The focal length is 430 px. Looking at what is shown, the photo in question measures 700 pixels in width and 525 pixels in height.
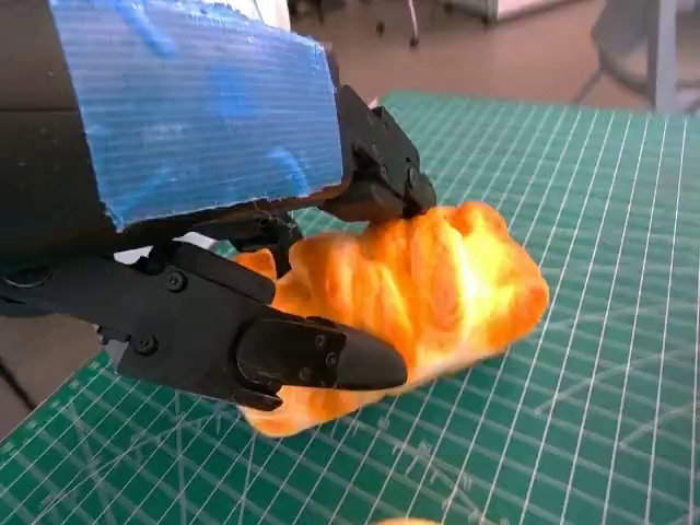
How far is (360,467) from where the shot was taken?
0.132m

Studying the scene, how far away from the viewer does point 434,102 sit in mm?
313

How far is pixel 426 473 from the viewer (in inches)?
5.05

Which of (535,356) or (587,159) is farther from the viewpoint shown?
(587,159)

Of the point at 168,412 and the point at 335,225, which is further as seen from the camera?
the point at 335,225

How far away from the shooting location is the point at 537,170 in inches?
9.15

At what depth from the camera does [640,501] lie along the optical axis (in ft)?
0.374

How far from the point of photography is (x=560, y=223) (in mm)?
199

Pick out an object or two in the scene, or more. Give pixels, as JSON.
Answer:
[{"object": "bread", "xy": [427, 296]}]

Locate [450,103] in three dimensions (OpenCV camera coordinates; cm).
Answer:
(7.3, -11.7, 30.8)

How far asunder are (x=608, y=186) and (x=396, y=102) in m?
0.167

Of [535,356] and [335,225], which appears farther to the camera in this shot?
[335,225]

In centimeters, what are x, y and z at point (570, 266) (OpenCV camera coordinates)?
(9.3, 0.0, 17.9)

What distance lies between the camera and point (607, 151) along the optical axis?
23.5cm

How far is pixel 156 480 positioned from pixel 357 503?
6.7 cm

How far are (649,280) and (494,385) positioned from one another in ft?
0.262

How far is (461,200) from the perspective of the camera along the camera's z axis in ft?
0.731

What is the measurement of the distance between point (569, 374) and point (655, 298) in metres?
0.051
